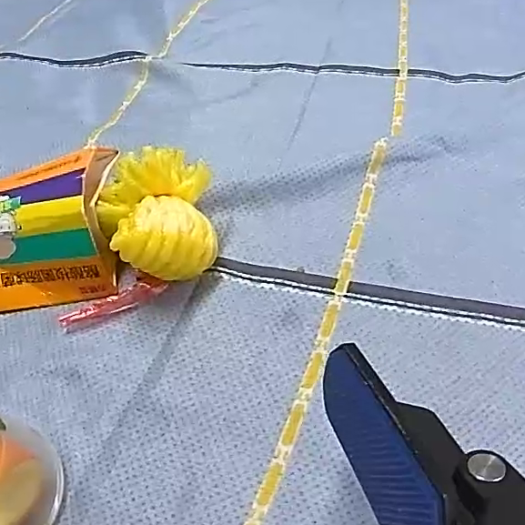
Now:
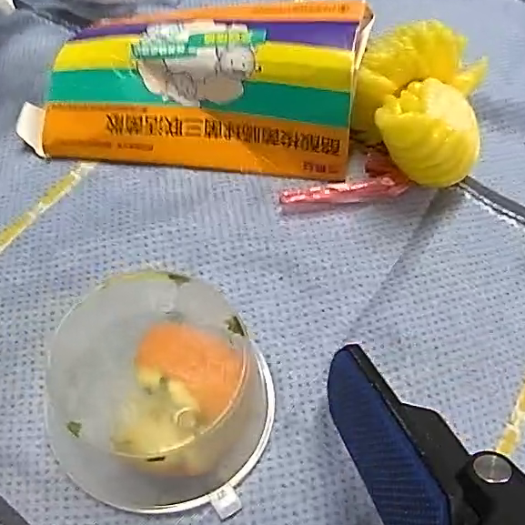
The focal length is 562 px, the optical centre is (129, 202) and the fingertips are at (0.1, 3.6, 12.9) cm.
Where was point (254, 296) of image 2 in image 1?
[48, 401]
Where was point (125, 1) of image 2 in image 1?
out of view
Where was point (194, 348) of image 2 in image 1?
out of view
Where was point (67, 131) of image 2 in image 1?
out of view
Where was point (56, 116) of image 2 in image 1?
out of view
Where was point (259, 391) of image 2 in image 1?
[48, 470]
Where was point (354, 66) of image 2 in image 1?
[86, 206]
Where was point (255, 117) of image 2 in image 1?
[33, 264]
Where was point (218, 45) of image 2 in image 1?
out of view
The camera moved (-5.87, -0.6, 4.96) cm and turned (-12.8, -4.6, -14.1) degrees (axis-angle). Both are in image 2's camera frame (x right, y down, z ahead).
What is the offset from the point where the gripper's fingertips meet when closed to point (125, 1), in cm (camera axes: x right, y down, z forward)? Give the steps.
Same point in image 1: out of view, so can't triangulate
Depth ≈ 23.3 cm
Right of the camera ≈ -0.2 cm
Down from the camera ≈ -8.8 cm
From the fingertips = (right, down, depth) - fingertips = (-0.2, -8.8, 23.3) - (0.1, 3.6, 12.9) = (-0.3, -12.4, 10.4) cm
Would the fingertips close on that exact spot? no
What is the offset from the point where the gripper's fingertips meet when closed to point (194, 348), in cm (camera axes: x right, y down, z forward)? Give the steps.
Same point in image 1: out of view, so can't triangulate
Depth ≈ 11.3 cm
Right of the camera = (x - centre x) · depth / focal length = (194 - 129) · 11.3 / 562 = 1.3 cm
Down from the camera = (y - centre y) · depth / focal length = (348 - 202) · 11.3 / 562 = 2.9 cm
From the fingertips = (right, down, depth) - fingertips = (1.3, 2.9, 11.3) - (0.1, 3.6, 12.9) = (1.2, -0.7, -1.6) cm
Would the fingertips close on that exact spot? maybe
